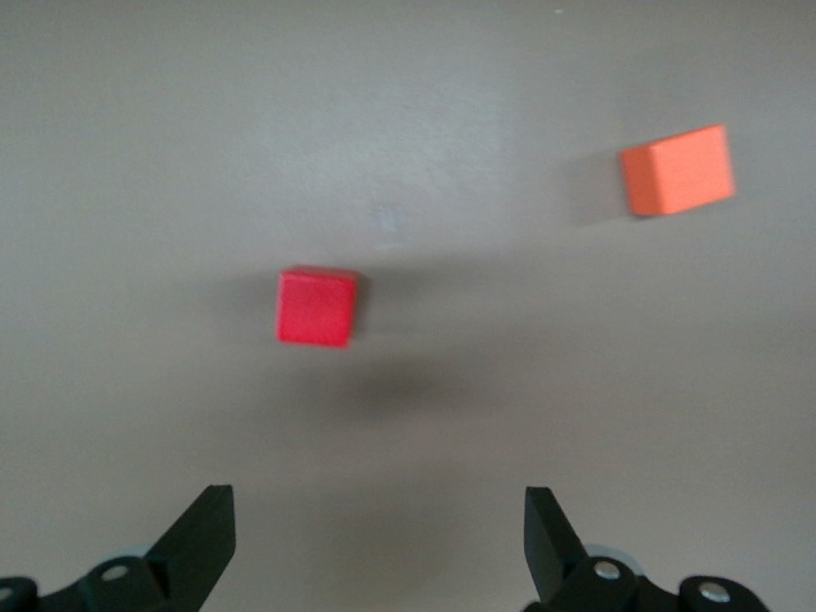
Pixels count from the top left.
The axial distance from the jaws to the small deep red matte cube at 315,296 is 6.8 inches.
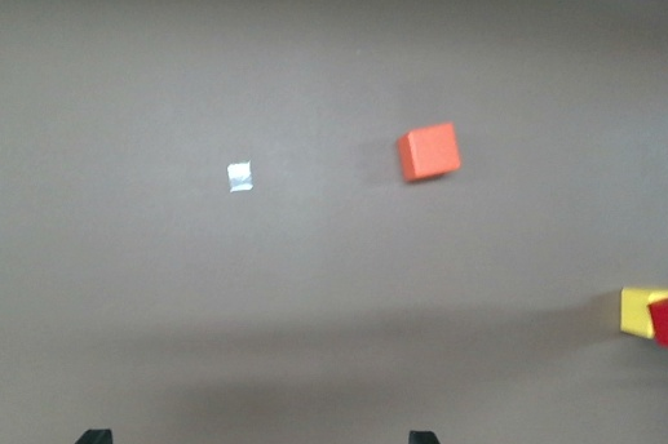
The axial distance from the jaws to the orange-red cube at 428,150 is 15.1 inches.
